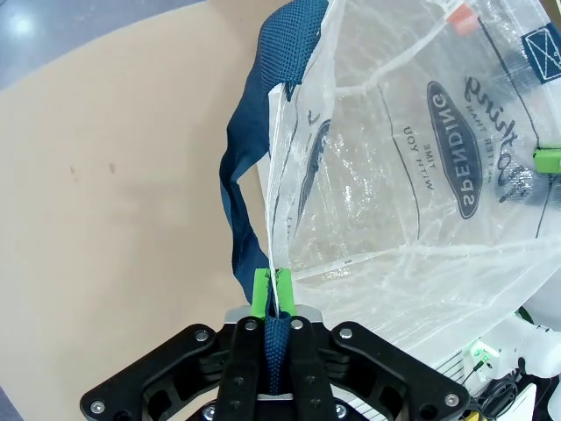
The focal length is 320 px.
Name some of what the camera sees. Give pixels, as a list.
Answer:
- navy handle (234, 167)

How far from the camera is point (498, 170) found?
0.193 meters

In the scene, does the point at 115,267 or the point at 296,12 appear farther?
the point at 115,267

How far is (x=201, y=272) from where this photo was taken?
0.381 meters

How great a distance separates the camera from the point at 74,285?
349 millimetres

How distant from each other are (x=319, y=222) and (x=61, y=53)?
0.439 m

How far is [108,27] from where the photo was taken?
0.339 m

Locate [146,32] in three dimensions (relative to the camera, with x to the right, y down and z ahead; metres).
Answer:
(-0.194, -0.269, 0.353)

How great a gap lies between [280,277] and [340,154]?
23.3 cm

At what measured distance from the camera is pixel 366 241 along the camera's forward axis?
0.343 m

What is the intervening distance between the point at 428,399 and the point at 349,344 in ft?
0.108

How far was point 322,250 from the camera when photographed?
34.6 cm

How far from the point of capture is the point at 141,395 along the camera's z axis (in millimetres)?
76

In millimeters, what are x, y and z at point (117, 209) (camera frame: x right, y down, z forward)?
(-213, -22, 359)

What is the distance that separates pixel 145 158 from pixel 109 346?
0.835 feet

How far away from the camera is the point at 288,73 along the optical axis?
114 millimetres

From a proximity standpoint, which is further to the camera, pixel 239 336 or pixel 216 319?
pixel 216 319
